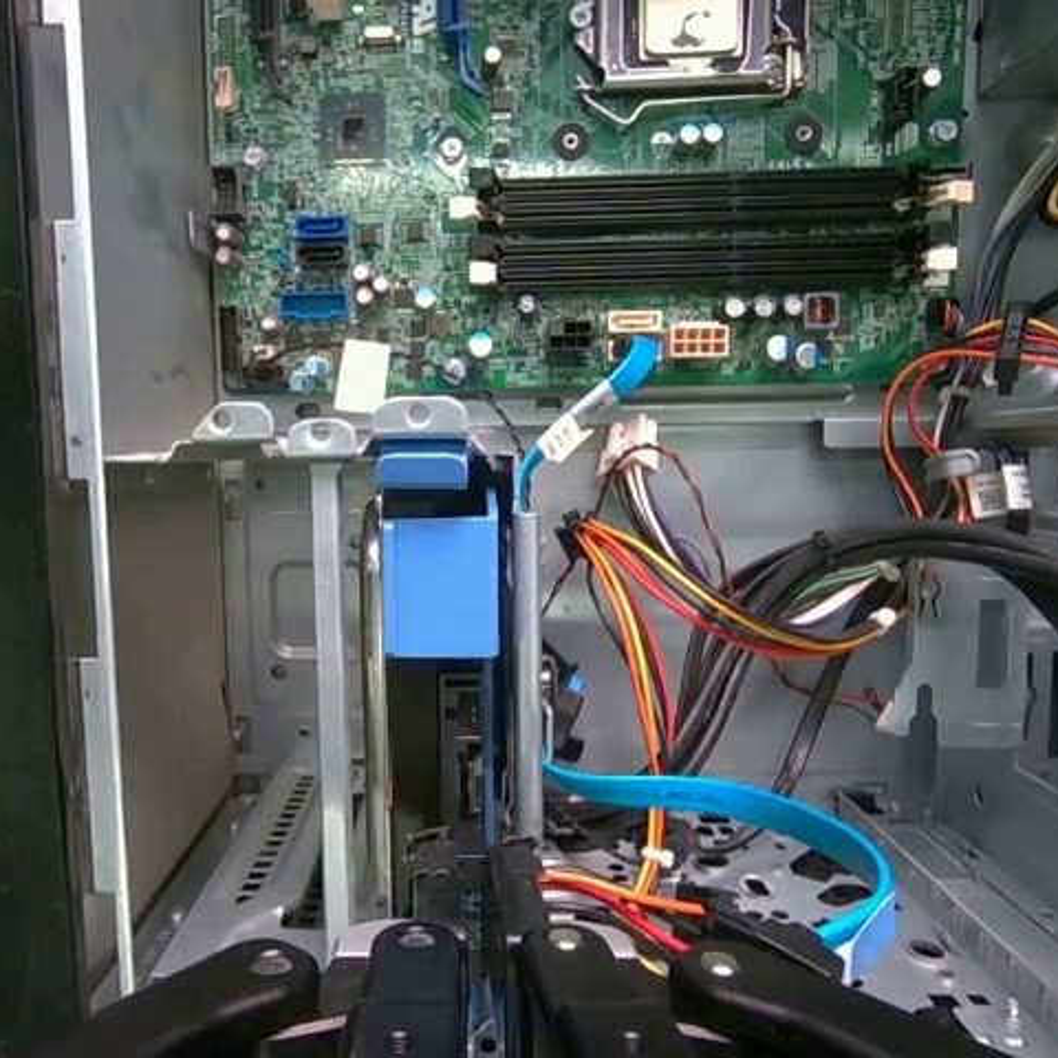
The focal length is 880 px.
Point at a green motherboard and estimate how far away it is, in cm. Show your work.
Location: (391, 133)
Opposite edges: (214, 197), (964, 197)
Size in pixels = 964 - 214 = 750 px
Physical size ≈ 23.7 cm
Distance from the camera = focal length × physical size / size in pixels = 880 × 23.7 / 750 = 27.8 cm
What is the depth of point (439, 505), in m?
0.162
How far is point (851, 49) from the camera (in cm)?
27.8
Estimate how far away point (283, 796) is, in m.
0.296
